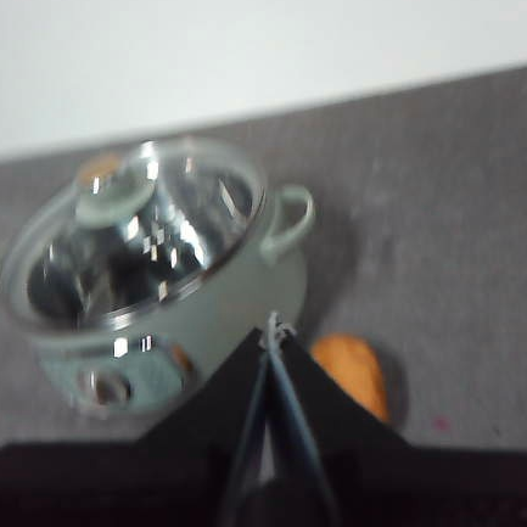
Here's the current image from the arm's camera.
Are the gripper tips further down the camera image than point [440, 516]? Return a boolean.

False

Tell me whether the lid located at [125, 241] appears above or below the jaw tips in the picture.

Above

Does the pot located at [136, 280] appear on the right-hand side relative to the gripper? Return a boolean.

False

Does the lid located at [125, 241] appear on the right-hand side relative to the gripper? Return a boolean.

False

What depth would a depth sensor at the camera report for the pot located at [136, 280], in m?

0.548

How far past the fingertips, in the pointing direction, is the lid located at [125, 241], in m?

0.379

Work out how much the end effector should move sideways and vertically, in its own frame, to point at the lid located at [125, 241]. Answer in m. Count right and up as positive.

(-0.144, -0.128)

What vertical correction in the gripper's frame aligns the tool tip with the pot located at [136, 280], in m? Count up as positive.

-0.170

